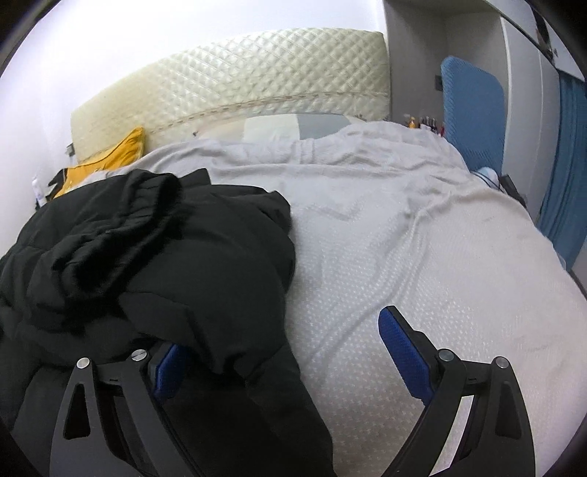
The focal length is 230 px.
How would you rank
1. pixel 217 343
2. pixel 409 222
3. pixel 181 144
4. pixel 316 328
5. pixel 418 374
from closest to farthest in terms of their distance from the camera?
pixel 418 374, pixel 217 343, pixel 316 328, pixel 409 222, pixel 181 144

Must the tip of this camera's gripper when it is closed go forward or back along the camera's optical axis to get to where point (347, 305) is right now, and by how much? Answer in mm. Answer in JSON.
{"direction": "forward", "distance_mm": 55}

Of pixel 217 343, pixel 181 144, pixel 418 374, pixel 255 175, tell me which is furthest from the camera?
pixel 181 144

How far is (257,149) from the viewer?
47.4 centimetres

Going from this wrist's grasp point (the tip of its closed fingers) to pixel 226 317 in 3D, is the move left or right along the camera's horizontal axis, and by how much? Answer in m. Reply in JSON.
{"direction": "left", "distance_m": 0.034}

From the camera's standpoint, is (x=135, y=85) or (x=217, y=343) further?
(x=135, y=85)

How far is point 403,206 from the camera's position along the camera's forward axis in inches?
11.18

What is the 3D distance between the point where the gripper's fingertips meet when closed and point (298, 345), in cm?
5.0

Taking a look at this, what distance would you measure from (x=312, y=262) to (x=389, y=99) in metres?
0.999

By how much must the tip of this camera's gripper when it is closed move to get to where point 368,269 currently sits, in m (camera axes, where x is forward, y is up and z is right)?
(0.084, 0.011, 0.072)

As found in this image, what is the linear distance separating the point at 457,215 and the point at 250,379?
1.075ft

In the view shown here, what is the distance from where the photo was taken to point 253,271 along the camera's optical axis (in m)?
0.128

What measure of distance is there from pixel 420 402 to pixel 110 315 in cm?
19.1

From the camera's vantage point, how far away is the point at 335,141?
48.5 centimetres

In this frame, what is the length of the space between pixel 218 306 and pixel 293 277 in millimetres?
120

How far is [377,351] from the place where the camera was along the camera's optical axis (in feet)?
0.473

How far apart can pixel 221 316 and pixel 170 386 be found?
0.143 ft

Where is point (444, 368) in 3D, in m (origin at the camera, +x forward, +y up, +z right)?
(0.057, -0.044, 0.053)

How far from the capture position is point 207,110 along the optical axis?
80.7 centimetres

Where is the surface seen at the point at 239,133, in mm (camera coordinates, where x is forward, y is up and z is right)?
(610, 330, -162)

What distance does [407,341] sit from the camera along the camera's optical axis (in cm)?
7.8

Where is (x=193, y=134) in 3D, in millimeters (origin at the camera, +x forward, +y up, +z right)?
(848, 481, -443)

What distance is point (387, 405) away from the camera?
108mm

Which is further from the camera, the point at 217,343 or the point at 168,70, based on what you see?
the point at 168,70

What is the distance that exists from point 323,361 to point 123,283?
0.137 m

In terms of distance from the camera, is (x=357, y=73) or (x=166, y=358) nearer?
(x=166, y=358)

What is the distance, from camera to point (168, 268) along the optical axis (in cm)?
10.1
